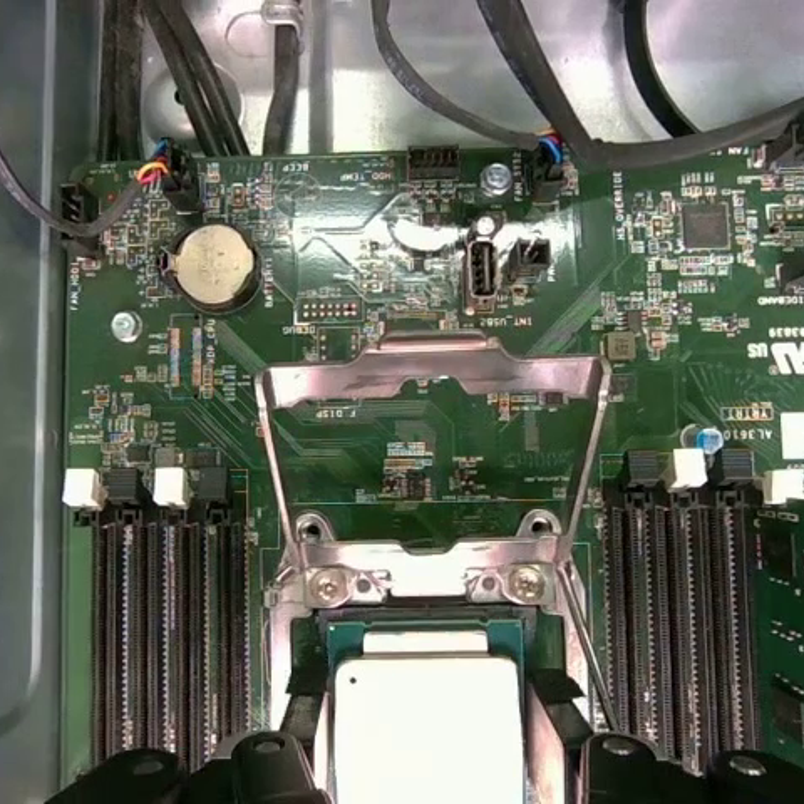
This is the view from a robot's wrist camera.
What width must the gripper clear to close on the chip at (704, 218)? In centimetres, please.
~1.1 cm.
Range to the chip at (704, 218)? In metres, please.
~0.165 m.
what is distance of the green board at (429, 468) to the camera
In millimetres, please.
~163 mm.
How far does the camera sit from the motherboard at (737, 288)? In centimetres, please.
~16.4 cm.
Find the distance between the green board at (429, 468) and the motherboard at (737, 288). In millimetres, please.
~89 mm.
